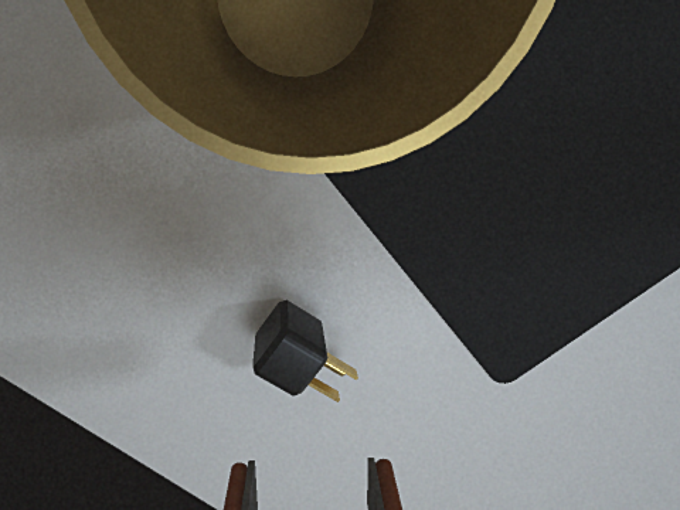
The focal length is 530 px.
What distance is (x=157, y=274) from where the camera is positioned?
0.220 m

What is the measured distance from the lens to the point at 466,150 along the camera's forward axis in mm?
216

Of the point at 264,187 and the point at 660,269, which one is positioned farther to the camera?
the point at 660,269

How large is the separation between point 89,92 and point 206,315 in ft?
0.328

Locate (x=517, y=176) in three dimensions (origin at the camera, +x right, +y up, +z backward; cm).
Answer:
(7.3, 3.2, -22.2)

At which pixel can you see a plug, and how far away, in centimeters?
(295,352), 20.1 centimeters

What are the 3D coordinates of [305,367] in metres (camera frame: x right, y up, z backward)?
(-0.014, -0.043, -0.204)

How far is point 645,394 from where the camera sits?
266 mm

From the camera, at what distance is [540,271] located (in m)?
0.237

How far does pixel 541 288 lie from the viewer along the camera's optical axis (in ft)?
0.788

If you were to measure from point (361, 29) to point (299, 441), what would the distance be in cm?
18.4

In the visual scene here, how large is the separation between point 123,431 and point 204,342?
61 millimetres

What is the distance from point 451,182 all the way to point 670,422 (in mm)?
173

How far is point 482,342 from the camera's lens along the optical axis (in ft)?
0.807

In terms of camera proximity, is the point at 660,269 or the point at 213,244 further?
the point at 660,269

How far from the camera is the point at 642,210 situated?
0.233 meters

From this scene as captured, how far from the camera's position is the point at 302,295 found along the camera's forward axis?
230 millimetres
